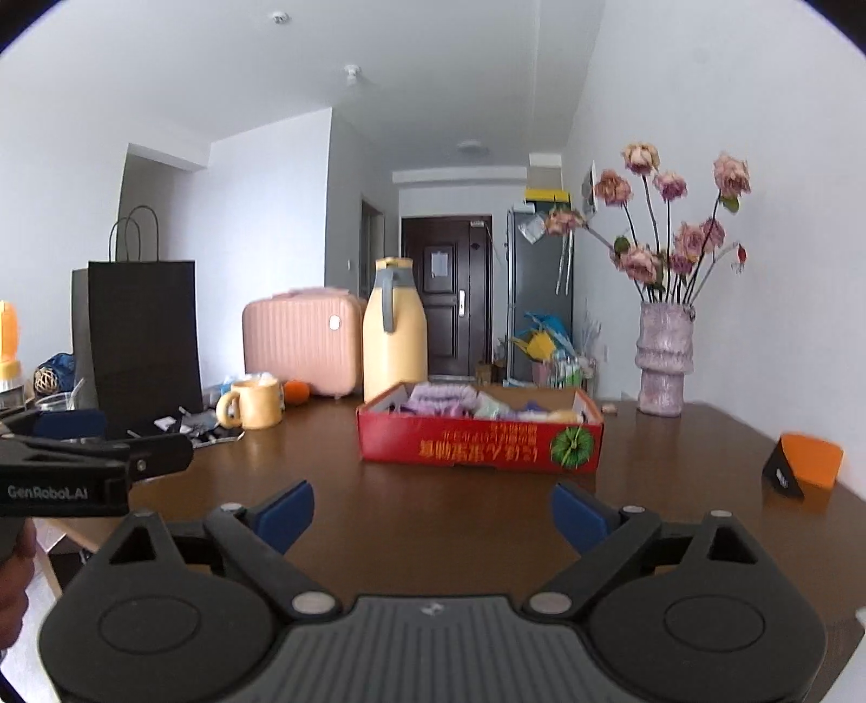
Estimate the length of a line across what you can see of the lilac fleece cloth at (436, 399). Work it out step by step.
Real size ≈ 11.1 cm
Endpoints: (408, 399), (477, 401)
Size in the image = sqrt((477 - 408)^2 + (401 - 399)^2) = 69 px
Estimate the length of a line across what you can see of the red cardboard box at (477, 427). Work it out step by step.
Real size ≈ 32.3 cm
Endpoints: (358, 424), (602, 432)
Size in the image = sqrt((602 - 358)^2 + (432 - 424)^2) = 244 px
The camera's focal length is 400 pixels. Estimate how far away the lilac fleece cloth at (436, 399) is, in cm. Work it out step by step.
Distance from the camera = focal length * real size / size in the image = 400 * 11.1 / 69 = 64.3 cm
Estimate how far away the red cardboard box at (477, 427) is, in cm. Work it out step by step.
Distance from the camera = focal length * real size / size in the image = 400 * 32.3 / 244 = 53.0 cm
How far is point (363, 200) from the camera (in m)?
3.78
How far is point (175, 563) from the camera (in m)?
0.06
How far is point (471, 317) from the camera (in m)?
5.15
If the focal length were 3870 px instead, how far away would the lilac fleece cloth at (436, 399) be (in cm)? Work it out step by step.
Distance from the camera = focal length * real size / size in the image = 3870 * 11.1 / 69 = 622.6 cm
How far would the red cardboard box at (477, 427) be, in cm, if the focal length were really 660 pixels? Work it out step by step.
Distance from the camera = focal length * real size / size in the image = 660 * 32.3 / 244 = 87.4 cm
